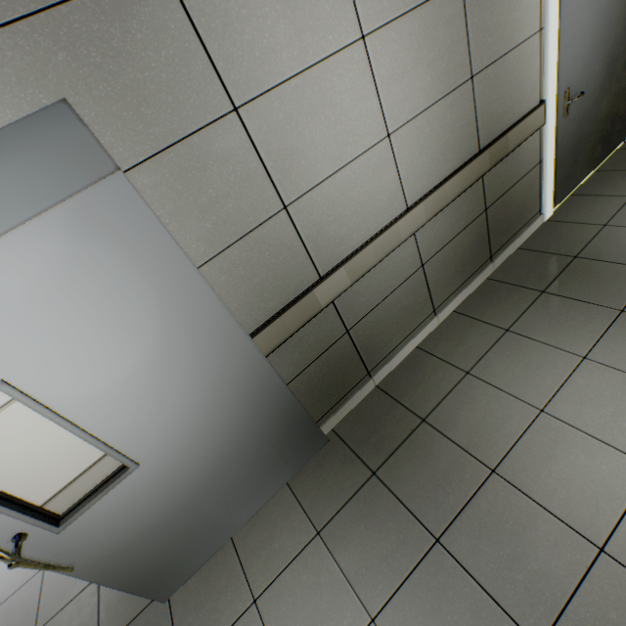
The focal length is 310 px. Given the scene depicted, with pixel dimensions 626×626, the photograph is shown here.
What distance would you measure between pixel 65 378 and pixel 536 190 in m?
3.86

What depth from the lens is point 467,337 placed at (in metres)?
2.56

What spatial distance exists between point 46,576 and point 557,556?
363 cm

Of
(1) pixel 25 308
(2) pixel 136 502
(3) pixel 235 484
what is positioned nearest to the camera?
(1) pixel 25 308

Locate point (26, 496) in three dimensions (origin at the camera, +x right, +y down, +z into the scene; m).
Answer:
(-1.34, 0.86, 1.46)

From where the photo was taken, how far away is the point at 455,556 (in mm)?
1611

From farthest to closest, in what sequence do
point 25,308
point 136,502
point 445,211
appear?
point 445,211 → point 136,502 → point 25,308

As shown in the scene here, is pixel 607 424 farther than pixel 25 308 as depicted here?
Yes

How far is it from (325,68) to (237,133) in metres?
0.58

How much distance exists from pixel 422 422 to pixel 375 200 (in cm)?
154

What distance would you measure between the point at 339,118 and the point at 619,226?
9.12ft

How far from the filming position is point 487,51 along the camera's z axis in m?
2.09

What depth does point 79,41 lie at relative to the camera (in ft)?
3.57

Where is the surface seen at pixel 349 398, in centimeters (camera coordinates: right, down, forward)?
(29, 68, 248)

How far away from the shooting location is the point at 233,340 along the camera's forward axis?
168 cm

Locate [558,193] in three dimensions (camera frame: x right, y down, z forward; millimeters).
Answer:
(2510, -1222, 3193)

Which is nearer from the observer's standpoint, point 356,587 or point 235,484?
point 356,587

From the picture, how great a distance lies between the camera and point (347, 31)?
1.56 meters

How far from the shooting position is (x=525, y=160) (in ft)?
8.96

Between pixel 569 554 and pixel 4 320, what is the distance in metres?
2.59

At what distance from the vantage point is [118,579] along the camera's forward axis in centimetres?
178

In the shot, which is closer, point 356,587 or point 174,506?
point 356,587

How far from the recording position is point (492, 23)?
6.70 feet
